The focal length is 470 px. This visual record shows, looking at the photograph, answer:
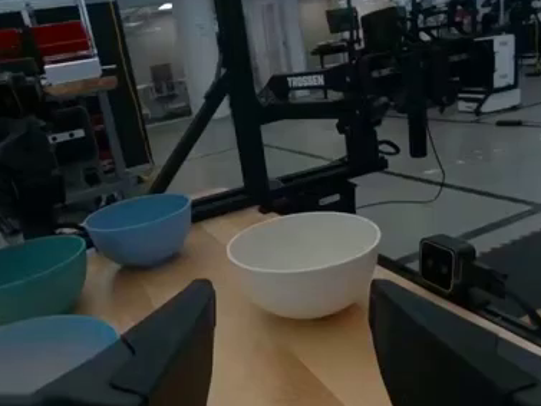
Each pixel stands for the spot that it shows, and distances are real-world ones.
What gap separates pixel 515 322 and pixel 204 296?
0.39m

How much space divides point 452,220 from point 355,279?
230.5 centimetres

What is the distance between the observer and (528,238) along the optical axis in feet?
7.60

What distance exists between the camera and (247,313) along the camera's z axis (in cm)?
47.8

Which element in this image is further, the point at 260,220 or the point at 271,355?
the point at 260,220

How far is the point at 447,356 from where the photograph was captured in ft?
0.24

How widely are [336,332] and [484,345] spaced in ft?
1.21

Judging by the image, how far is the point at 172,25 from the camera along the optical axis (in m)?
5.37

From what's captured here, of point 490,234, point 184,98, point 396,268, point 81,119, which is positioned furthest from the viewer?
point 184,98

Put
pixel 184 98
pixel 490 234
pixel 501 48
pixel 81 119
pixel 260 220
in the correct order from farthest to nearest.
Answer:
1. pixel 184 98
2. pixel 501 48
3. pixel 490 234
4. pixel 260 220
5. pixel 81 119

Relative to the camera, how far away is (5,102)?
1.788 ft

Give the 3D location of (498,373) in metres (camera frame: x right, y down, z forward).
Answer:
(0.031, 0.023, 0.063)

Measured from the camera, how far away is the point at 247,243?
50.6 centimetres

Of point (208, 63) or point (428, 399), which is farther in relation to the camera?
point (208, 63)

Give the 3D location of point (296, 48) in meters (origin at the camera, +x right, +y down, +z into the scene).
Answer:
(0.271, -1.649, 5.027)

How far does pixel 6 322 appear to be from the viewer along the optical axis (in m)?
0.47

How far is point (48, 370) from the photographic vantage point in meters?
0.39

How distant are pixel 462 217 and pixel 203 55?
3.97 m

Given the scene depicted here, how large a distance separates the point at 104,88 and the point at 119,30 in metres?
2.19

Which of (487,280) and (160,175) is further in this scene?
(160,175)

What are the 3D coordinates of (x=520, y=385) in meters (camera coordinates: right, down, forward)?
(0.033, 0.024, 0.060)

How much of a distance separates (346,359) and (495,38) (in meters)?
5.13

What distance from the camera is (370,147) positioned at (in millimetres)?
927
